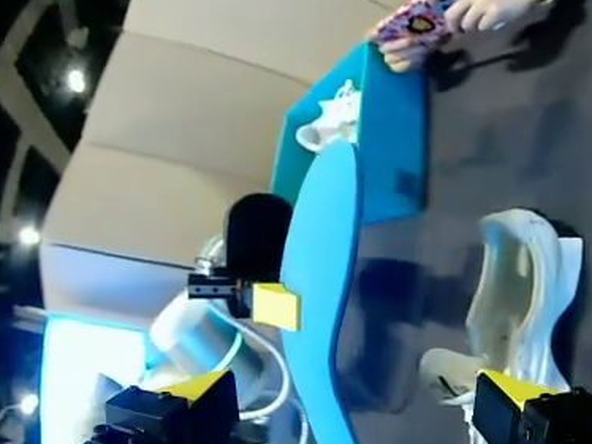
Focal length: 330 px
Q1. When you look at this picture and think about how far things are from the camera, which would you say is nearer, the surface at (x=303, y=51) or the surface at (x=130, y=279)?
A1. The surface at (x=130, y=279)

Q2. I'd like the distance from the camera to the surface at (x=439, y=160).
A2. Approx. 0.503 m

Q3. Which is the more distant of the surface at (x=483, y=338) and the surface at (x=550, y=110)?
A3. The surface at (x=550, y=110)

Q4. Please tell me the depth of the surface at (x=298, y=76) as seen from the camera.
A4. Approx. 2.339 m

Q5. How far are the surface at (x=439, y=160) and the surface at (x=483, y=338) from each other?
A5. Approx. 0.321 m

Q6. How far is the surface at (x=190, y=335) from me, looking through this camera?
A6. Approx. 0.404 m

